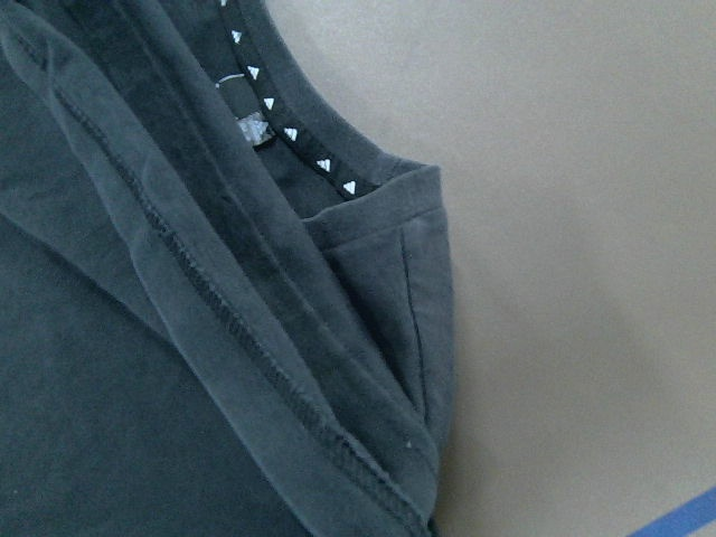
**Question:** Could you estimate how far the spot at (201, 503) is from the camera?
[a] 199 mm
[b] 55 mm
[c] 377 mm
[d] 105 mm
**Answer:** a

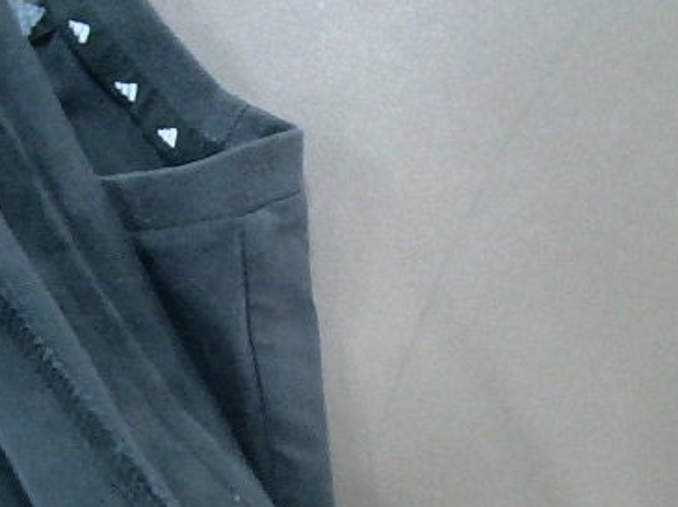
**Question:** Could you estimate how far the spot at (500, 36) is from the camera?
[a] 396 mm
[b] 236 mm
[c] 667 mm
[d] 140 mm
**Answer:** b

